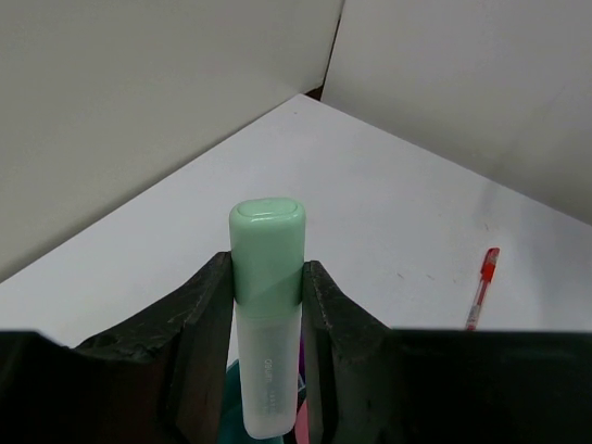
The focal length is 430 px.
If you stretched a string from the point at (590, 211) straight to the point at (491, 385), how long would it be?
Somewhere around 0.779 metres.
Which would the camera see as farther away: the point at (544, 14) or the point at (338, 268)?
The point at (544, 14) sits farther back.
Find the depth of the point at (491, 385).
It's about 0.032 metres away.
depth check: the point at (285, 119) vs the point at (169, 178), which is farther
It would be the point at (285, 119).
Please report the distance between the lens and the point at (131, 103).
It's 0.410 metres away.
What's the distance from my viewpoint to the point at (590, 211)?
Somewhere near 0.671 metres.
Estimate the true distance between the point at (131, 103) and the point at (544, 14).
~0.545 metres
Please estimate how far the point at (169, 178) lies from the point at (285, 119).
Just about 0.236 metres.
